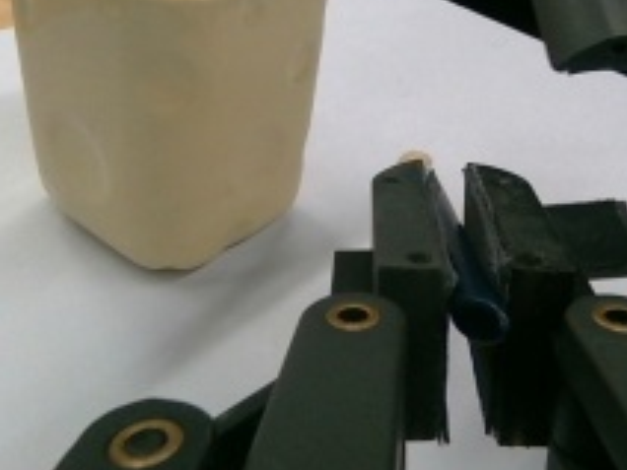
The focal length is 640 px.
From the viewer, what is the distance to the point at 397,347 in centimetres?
7.0

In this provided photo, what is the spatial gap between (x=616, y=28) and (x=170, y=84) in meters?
0.12

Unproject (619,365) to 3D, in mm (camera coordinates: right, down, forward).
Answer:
(33, 14, 66)

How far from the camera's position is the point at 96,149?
220mm

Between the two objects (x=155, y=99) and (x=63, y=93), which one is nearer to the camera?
(x=155, y=99)

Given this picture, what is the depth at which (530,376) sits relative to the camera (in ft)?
0.28

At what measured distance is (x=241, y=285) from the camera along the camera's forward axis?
252mm

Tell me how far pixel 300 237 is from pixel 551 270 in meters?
0.20

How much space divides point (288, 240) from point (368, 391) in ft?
0.69

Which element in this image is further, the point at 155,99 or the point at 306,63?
the point at 306,63

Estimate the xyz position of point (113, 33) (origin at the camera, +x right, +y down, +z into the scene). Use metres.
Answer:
(-0.056, -0.058, 0.188)

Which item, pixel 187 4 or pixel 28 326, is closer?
pixel 187 4

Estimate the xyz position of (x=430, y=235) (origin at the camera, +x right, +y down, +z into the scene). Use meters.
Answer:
(0.016, 0.000, 0.088)

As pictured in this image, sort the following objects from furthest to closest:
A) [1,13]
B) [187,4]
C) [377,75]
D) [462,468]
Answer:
[1,13] → [377,75] → [462,468] → [187,4]

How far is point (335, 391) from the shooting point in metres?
0.06

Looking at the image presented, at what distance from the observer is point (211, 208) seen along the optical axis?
23.0 cm

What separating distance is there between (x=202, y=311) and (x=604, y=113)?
0.30m

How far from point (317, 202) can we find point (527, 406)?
0.22m

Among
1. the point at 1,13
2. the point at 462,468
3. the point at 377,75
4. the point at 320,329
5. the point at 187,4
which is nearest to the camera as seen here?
the point at 320,329

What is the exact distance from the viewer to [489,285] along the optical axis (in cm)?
8.5

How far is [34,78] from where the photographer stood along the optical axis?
0.739 ft

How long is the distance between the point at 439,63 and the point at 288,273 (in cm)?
23.1

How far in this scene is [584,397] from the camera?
69 millimetres
